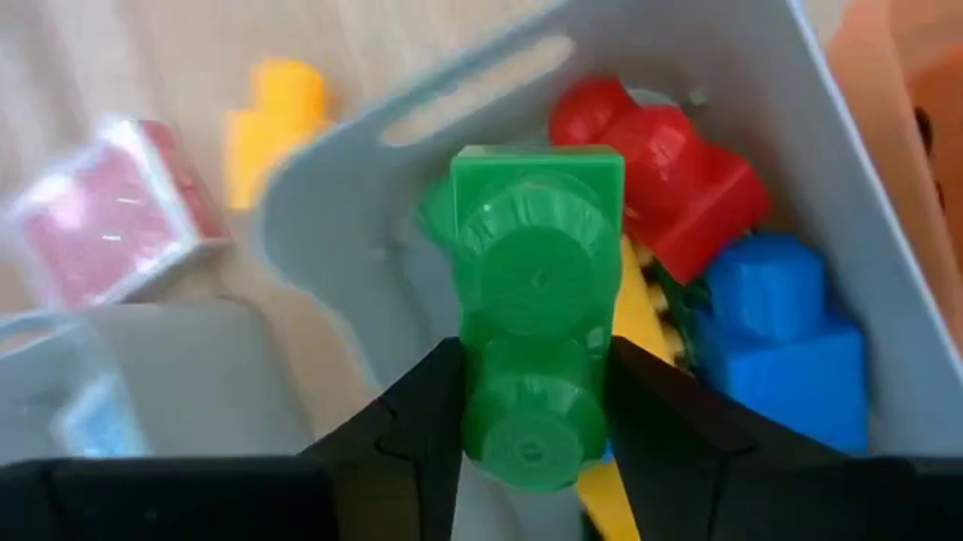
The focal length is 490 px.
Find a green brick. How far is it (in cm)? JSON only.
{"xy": [537, 286], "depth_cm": 8.3}
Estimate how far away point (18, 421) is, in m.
0.226
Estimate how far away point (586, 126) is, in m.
0.136
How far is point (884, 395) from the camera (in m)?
0.125
